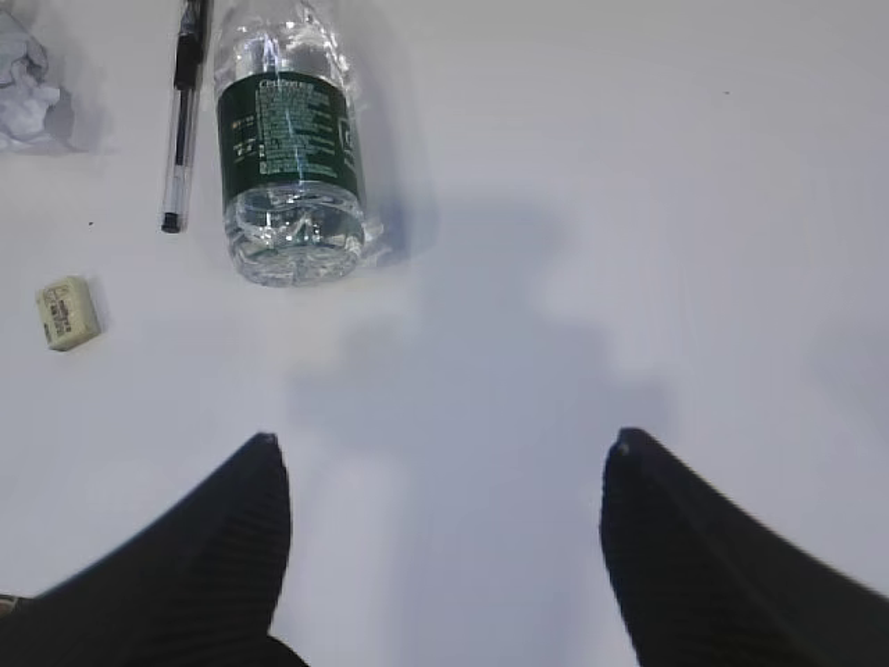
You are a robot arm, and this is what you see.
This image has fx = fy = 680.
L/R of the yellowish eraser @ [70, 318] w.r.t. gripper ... Left
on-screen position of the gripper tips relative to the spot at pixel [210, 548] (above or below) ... Above
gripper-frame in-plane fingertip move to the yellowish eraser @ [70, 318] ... Left by 17.9 cm, down by 7.2 cm
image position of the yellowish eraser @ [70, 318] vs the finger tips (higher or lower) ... Higher
